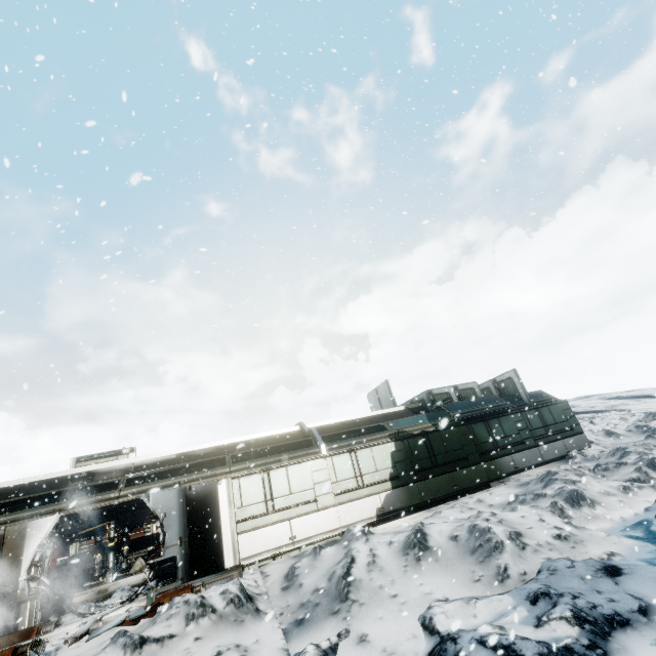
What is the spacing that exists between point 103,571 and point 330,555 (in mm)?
13772

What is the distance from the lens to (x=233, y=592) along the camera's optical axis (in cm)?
787

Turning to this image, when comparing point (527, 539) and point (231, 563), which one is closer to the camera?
point (527, 539)

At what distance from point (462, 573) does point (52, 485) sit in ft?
46.2

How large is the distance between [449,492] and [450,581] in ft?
22.8

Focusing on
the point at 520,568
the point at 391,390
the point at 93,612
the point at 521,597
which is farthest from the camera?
the point at 391,390

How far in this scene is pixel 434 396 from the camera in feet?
59.8

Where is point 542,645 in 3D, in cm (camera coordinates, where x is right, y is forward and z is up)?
(291, 444, -429)

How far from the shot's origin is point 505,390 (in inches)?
758

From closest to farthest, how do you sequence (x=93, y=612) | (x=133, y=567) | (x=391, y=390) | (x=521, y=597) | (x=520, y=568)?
(x=521, y=597) → (x=520, y=568) → (x=93, y=612) → (x=133, y=567) → (x=391, y=390)

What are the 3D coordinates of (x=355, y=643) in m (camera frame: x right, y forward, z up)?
(0.51, 6.21, -5.96)

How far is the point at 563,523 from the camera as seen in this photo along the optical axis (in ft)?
28.3

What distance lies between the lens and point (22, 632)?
830 cm

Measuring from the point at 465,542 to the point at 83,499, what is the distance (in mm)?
11864

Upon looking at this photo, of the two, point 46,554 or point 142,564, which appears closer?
point 46,554

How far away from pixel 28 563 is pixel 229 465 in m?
5.82

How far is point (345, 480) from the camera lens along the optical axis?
1288 centimetres

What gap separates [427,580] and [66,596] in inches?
619

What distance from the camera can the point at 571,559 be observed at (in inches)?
287

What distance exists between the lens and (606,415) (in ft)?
99.3

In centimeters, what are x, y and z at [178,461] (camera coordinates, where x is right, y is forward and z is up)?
(-620, 1362, -556)

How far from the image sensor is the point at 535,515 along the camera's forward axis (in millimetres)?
9133
